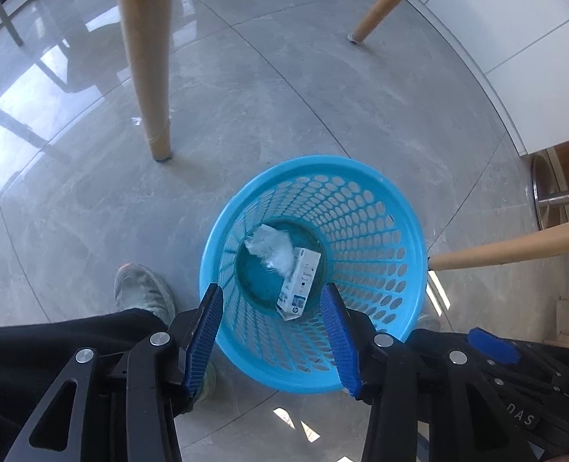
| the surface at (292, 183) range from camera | 0.31 meters |
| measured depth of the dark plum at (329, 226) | No dark plum in this image |
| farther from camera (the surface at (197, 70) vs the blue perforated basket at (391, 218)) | The surface at (197, 70) |
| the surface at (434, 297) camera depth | 0.60 meters |
